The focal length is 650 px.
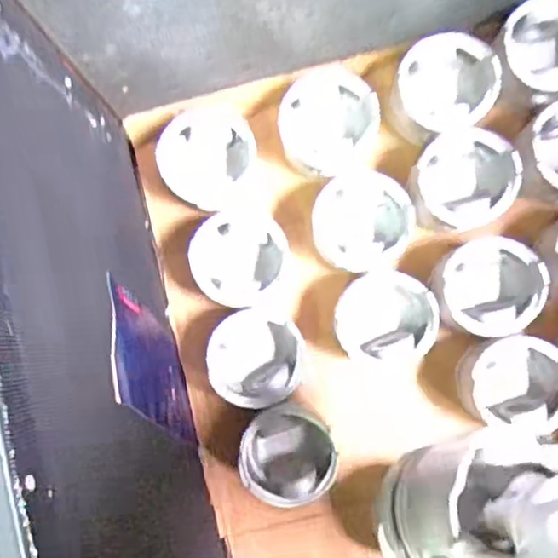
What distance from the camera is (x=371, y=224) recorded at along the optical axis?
0.749 m

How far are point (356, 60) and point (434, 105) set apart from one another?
113 millimetres

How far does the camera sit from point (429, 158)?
718 millimetres

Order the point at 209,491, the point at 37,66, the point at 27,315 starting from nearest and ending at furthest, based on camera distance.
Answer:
the point at 27,315
the point at 37,66
the point at 209,491

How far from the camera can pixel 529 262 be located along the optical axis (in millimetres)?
694

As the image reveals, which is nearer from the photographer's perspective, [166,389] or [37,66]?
[37,66]

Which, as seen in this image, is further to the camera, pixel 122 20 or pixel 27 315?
pixel 122 20

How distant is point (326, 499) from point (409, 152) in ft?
1.407

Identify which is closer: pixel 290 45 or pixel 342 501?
pixel 290 45

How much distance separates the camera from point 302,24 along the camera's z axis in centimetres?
66.5

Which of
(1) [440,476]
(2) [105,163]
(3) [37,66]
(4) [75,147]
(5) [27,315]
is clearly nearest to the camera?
(5) [27,315]

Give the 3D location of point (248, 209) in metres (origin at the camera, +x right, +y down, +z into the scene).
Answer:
(-0.035, -0.080, 0.751)

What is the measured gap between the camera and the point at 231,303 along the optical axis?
2.377 ft

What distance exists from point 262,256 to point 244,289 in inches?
1.96

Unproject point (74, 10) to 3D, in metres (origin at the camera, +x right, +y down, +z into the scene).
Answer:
(-0.165, -0.217, 0.524)

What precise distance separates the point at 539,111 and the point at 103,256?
49.6cm

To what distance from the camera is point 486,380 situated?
694mm

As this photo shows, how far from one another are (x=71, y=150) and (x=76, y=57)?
96 mm

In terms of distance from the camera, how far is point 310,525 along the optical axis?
30.78 inches

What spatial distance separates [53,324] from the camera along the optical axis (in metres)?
0.437

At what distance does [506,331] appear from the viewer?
27.15 inches

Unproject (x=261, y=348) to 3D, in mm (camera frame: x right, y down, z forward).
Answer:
(-20, 78, 742)

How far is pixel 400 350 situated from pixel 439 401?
0.112m
